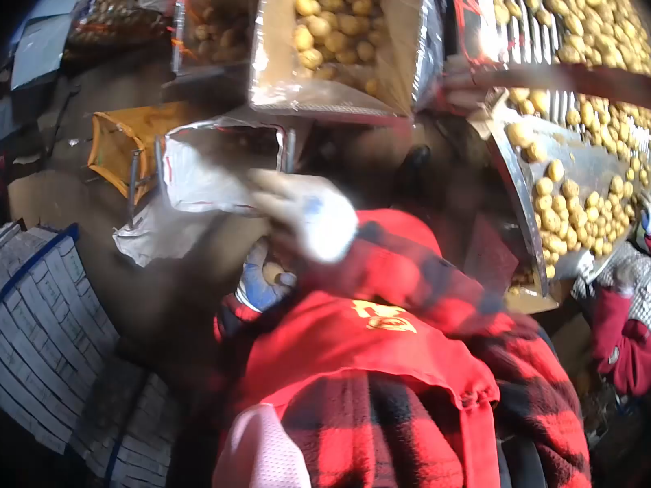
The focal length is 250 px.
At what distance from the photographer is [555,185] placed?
1.219 feet

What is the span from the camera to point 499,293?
614 mm

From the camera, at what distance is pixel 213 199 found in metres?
0.56

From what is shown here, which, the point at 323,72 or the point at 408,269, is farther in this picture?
the point at 323,72

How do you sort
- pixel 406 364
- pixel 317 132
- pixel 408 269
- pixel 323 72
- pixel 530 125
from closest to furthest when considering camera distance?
pixel 406 364
pixel 408 269
pixel 530 125
pixel 323 72
pixel 317 132

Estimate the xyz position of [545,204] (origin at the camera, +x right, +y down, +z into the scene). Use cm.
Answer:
(45.3, -8.0, 36.4)

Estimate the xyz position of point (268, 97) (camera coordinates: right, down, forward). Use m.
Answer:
(-0.093, -0.229, 0.338)

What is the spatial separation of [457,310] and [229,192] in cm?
56.9

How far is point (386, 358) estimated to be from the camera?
15.7 cm

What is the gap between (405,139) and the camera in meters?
0.99

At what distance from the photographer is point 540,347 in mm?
165

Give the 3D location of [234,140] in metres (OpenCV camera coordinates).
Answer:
(-0.295, -0.330, 0.720)

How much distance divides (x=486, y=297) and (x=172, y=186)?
0.95m

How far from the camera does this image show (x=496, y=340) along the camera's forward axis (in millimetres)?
205

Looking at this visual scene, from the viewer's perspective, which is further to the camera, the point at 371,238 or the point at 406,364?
the point at 371,238

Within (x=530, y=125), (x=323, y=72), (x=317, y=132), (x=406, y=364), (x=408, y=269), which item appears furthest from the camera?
(x=317, y=132)

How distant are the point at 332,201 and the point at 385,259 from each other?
0.10 metres

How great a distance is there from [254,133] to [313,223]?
0.65m

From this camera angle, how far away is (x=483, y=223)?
29.25 inches

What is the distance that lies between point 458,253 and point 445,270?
0.89m

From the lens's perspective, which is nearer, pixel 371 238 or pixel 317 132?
pixel 371 238

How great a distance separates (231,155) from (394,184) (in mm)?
706

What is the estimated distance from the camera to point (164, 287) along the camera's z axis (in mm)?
1402
